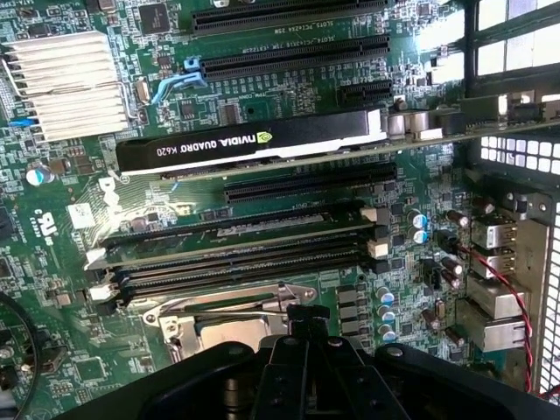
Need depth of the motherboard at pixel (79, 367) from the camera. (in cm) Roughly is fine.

About 21 centimeters

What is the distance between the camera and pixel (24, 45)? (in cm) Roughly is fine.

About 15 centimeters

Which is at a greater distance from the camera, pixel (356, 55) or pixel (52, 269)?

Pixel (52, 269)

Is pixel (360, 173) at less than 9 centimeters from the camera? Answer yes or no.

No

